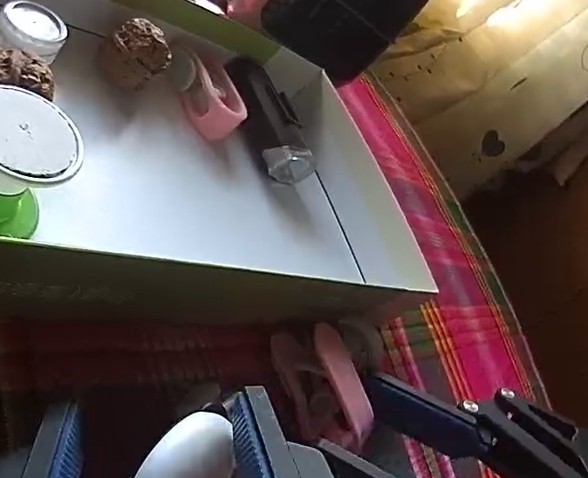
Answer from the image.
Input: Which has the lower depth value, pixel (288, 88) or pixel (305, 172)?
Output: Pixel (305, 172).
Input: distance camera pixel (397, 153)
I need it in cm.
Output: Roughly 45.9cm.
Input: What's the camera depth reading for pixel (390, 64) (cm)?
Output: Roughly 83.1cm.
